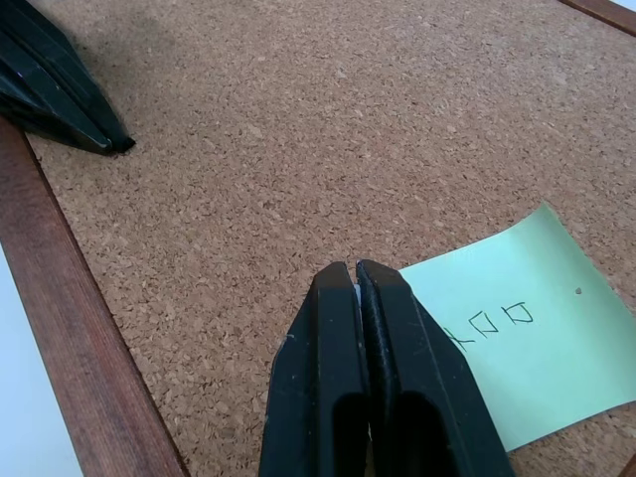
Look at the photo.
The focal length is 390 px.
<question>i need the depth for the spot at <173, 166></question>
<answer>13.4 centimeters</answer>
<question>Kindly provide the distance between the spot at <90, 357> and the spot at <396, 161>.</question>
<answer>11.0 centimeters</answer>
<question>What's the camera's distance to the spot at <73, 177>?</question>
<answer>13.1 centimeters</answer>
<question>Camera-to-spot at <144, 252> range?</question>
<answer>11.5 centimeters</answer>
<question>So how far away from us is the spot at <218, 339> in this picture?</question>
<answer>10.2 centimeters</answer>
